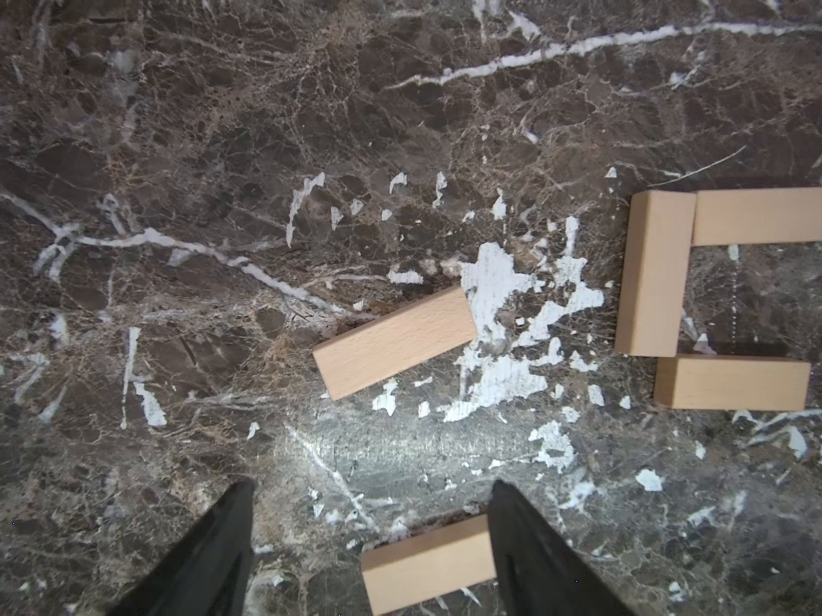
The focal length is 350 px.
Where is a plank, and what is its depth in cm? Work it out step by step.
Pixel: (699, 381)
Endpoints: (731, 410), (732, 356)
Size in pixels = √((732 − 731)² + (410 − 356)²) = 54 px
Physical size ≈ 3.1 cm
Depth = focal length × physical size ÷ size in pixels = 350 × 3.1 ÷ 54 = 20.1 cm
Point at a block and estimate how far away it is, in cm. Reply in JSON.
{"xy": [661, 212], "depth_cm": 19.6}
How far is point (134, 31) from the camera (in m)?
0.178
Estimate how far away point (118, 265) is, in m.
0.188
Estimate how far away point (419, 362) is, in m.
0.193
